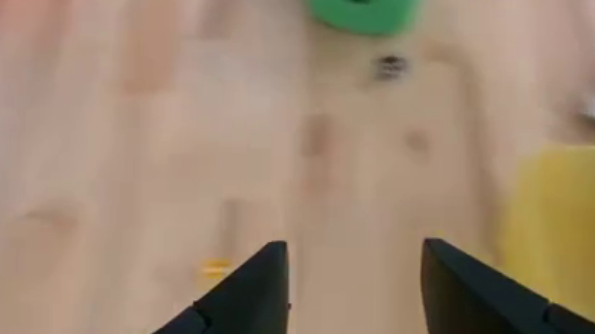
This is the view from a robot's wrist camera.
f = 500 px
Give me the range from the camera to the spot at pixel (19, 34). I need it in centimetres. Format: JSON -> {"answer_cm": 38.2}
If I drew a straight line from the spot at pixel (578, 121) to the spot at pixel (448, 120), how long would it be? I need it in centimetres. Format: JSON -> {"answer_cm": 9.3}
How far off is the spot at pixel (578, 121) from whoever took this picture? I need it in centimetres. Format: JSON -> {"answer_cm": 34.4}
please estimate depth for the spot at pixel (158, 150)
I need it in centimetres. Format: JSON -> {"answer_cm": 33.6}
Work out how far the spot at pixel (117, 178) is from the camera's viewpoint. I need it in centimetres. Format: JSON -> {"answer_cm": 32.6}
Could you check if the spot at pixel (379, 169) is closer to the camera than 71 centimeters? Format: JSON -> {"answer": true}
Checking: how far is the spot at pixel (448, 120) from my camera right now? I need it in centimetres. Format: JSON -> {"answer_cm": 34.5}
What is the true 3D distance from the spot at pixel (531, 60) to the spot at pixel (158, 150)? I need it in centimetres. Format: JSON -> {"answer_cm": 27.7}
